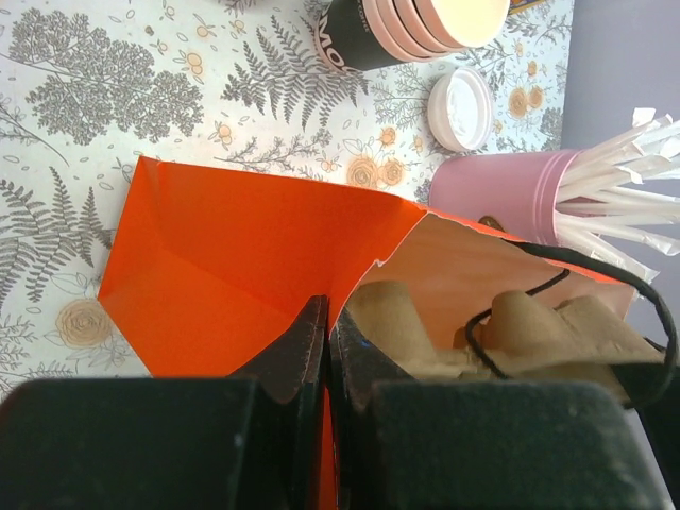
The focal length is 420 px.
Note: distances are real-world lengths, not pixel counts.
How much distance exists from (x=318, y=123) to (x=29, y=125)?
23.4 centimetres

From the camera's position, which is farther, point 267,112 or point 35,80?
point 267,112

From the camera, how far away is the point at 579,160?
0.377 m

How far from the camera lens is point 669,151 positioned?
35.6cm

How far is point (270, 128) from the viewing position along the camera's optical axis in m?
0.381

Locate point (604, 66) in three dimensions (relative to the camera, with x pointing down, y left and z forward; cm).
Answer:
(-28.3, -40.1, 60.6)

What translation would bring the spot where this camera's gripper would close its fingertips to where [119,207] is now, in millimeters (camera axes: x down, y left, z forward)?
(-58, 165, 176)

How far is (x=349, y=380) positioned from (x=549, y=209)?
0.361 m

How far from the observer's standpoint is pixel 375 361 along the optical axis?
0.088 metres

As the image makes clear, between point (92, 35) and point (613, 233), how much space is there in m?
0.463

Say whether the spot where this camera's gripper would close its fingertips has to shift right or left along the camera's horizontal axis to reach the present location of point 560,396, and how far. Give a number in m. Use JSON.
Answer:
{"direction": "right", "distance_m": 0.019}

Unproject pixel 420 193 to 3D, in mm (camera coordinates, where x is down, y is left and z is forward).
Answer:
(-77, -104, 491)

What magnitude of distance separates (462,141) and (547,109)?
8.73 inches

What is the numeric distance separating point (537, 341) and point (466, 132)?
1.182 feet

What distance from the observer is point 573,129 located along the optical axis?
64.6cm

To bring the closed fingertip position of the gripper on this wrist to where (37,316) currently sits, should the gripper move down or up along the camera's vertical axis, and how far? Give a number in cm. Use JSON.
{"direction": "down", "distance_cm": 2.5}

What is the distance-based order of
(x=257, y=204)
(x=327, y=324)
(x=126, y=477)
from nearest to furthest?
(x=126, y=477), (x=327, y=324), (x=257, y=204)

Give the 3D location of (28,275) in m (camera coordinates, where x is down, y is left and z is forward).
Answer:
(0.012, 0.221, 0.299)

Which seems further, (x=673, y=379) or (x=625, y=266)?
(x=625, y=266)

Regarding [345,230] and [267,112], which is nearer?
[345,230]

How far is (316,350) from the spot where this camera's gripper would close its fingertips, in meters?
0.055

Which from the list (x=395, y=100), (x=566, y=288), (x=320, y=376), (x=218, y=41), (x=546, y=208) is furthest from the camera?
(x=395, y=100)

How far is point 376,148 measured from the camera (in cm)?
44.8

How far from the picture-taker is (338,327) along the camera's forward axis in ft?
0.365

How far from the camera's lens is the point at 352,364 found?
85 millimetres

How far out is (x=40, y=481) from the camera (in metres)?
0.028

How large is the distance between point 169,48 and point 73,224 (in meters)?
0.156
